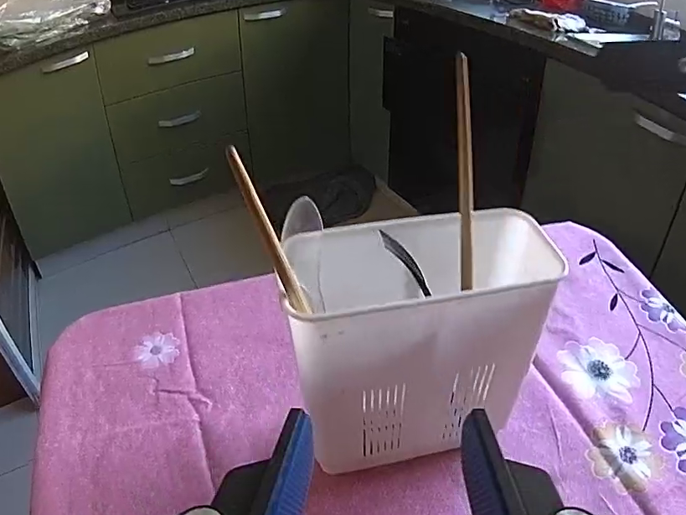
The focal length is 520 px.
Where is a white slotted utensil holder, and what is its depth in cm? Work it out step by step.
Pixel: (424, 354)
Edge pixels: (296, 358), (547, 312)
Span in pixels = sqrt((547 - 296)^2 + (358 - 312)^2) = 255 px
Actual span ≈ 13.1 cm
Distance = focal length * actual span / span in pixels = 520 * 13.1 / 255 = 26.7 cm
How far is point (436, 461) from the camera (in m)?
0.35
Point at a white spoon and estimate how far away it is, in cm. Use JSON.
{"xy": [301, 218], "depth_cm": 25.3}
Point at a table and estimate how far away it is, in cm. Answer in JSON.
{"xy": [157, 420], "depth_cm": 36.1}
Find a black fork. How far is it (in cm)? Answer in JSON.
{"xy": [404, 261], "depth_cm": 28.5}
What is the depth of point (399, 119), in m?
1.57
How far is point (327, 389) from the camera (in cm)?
26.3
